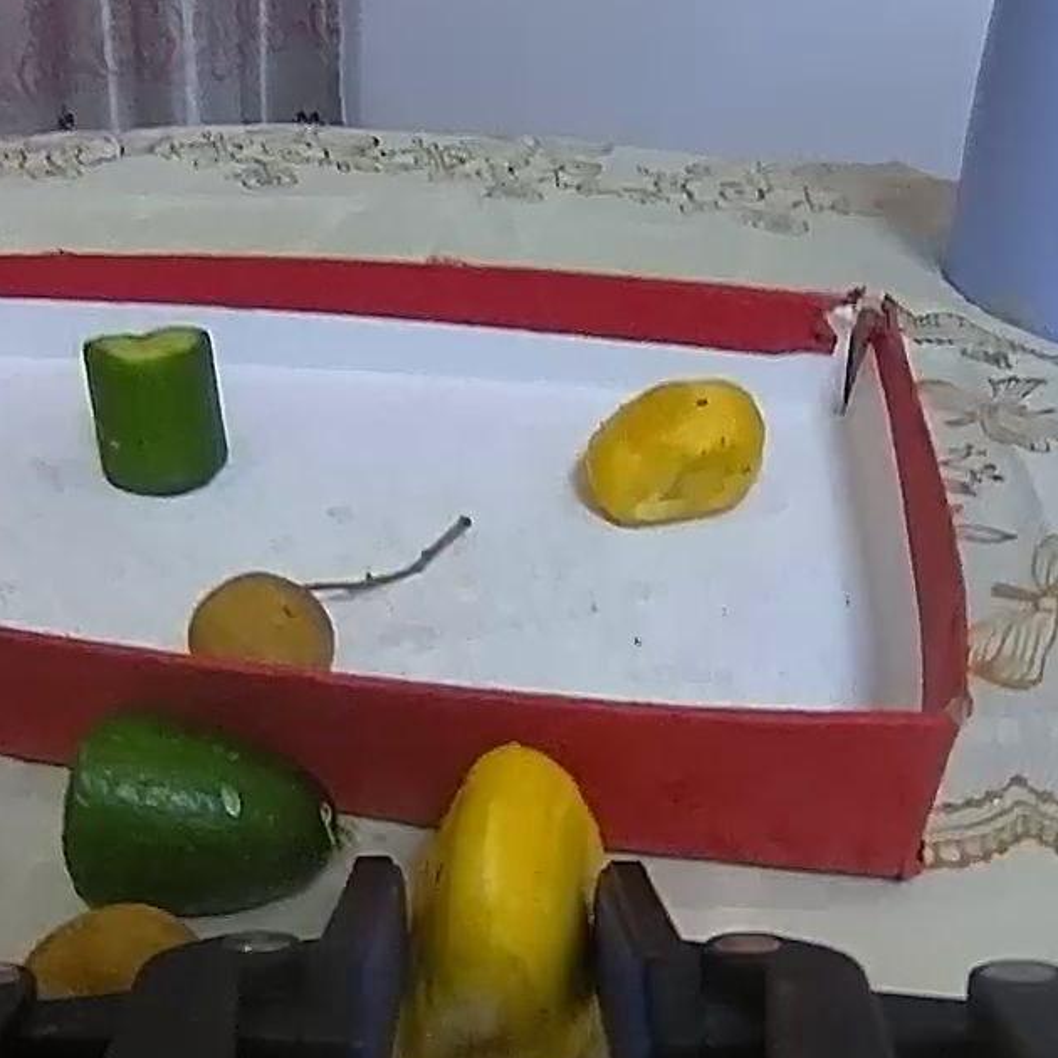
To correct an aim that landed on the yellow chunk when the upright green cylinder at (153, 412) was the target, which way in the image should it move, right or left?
left
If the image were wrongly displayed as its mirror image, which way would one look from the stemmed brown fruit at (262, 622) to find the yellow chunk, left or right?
left
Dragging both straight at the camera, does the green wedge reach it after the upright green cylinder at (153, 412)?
no
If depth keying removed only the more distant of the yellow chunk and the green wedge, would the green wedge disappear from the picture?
no
